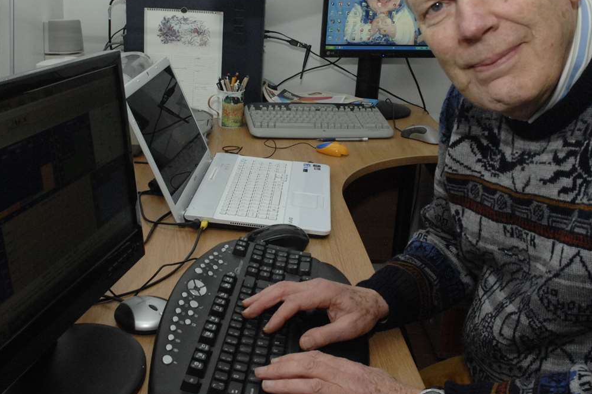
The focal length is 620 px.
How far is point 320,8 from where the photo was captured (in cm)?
209

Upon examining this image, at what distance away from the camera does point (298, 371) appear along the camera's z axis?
742mm

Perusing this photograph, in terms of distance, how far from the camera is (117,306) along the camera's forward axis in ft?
2.99

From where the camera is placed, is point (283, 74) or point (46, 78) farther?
point (283, 74)

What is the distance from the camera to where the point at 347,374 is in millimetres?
761

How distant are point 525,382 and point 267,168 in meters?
0.82

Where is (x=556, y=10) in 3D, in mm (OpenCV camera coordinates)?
(344, -247, 814)

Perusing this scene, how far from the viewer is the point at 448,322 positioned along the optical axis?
178cm

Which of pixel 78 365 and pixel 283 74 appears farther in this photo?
pixel 283 74

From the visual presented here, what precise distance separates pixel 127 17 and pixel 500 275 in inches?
52.8

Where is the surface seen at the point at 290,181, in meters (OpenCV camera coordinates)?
(-0.01, -0.04, 1.40)

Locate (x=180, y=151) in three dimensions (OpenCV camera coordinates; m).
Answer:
(-0.24, -0.10, 1.29)

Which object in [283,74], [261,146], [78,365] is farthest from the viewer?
[283,74]

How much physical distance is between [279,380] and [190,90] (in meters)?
1.31

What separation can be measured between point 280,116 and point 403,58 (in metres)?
0.52

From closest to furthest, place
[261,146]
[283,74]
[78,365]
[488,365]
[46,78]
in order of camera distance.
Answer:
1. [46,78]
2. [78,365]
3. [488,365]
4. [261,146]
5. [283,74]

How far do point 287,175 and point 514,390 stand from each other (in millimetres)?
773

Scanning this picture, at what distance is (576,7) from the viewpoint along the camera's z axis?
850 mm

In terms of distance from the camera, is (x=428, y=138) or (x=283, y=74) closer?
(x=428, y=138)

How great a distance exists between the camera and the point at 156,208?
4.20ft

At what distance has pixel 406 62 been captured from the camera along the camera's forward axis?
218 cm

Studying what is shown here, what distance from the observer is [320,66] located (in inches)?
85.4

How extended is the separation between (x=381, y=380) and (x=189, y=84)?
1.32m
